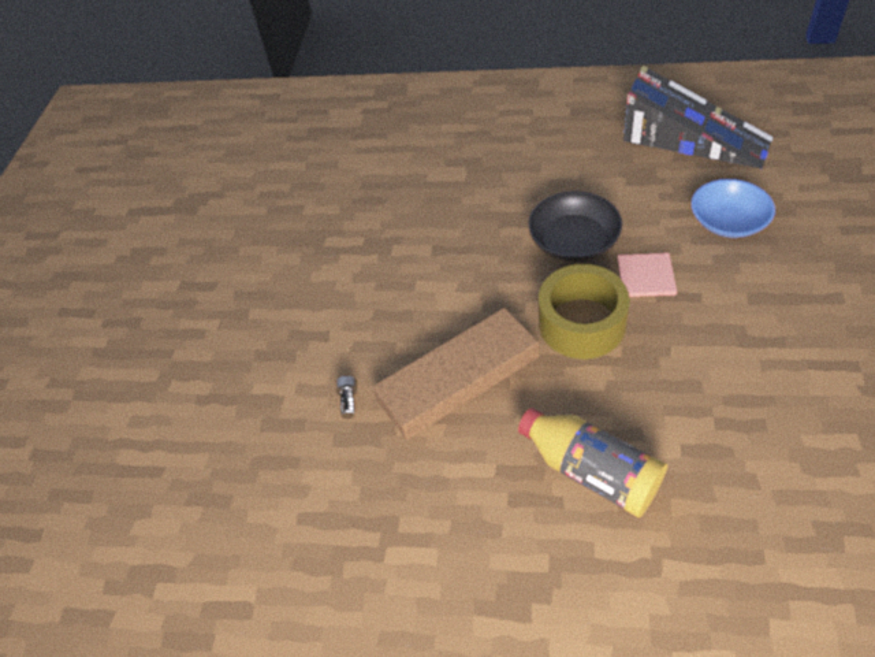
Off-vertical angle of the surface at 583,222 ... 88 deg
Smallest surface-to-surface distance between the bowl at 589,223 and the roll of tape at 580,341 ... 3 cm
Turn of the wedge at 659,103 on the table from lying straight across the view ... 25 deg
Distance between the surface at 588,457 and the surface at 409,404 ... 20 cm
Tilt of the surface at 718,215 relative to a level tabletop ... 1 deg
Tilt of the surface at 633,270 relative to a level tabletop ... 0 deg
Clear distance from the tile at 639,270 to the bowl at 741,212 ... 6 cm
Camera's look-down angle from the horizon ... 52 deg
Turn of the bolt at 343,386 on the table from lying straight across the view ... 84 deg
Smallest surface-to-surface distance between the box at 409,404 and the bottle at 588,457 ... 7 cm
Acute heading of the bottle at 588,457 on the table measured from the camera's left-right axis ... 37 deg
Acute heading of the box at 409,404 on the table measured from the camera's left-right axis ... 33 deg
